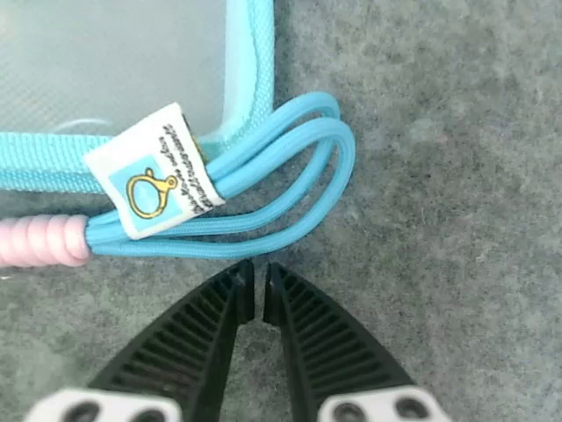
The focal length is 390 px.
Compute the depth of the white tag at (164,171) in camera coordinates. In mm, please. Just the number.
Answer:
104
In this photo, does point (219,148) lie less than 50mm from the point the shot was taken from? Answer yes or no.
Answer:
no
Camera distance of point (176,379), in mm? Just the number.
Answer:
84
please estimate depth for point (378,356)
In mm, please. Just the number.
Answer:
89
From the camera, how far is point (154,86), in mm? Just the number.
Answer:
135
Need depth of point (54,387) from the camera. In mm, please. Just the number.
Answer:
122
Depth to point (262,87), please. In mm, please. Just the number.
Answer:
129
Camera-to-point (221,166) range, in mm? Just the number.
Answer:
106
